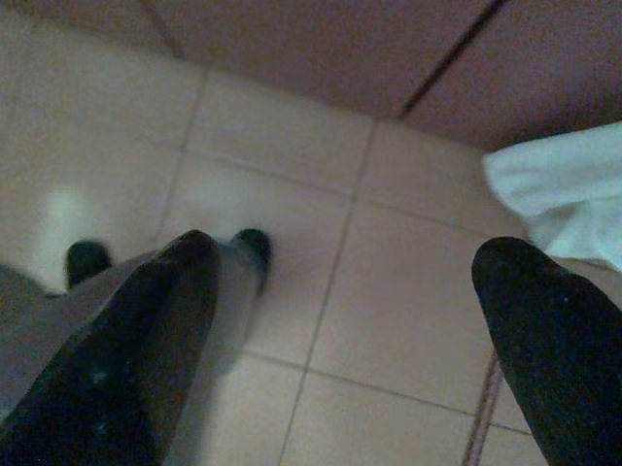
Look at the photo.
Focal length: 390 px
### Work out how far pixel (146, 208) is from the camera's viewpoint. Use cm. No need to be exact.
62

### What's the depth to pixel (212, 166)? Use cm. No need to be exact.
63

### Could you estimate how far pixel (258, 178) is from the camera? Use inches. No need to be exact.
25

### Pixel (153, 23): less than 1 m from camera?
Yes.

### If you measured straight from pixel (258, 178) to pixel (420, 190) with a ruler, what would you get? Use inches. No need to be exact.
10

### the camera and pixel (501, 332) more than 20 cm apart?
No.

